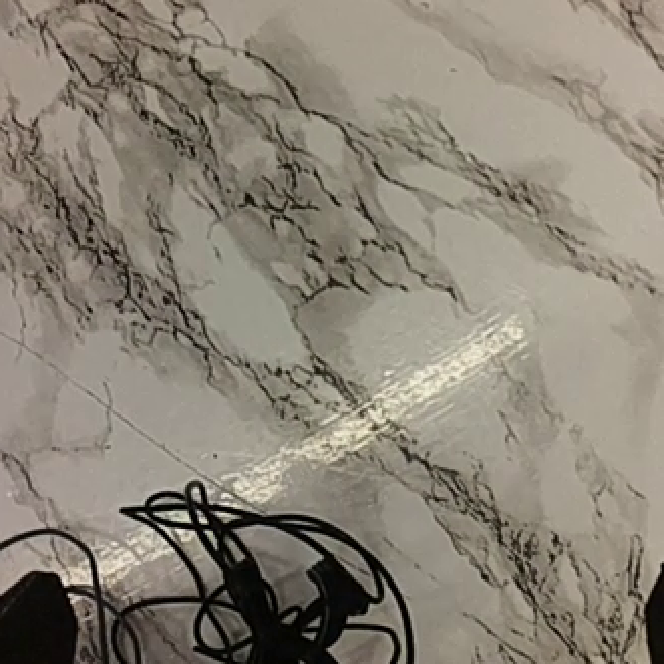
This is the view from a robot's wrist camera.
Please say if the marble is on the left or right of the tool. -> Right.
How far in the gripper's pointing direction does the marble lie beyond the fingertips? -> 7in.
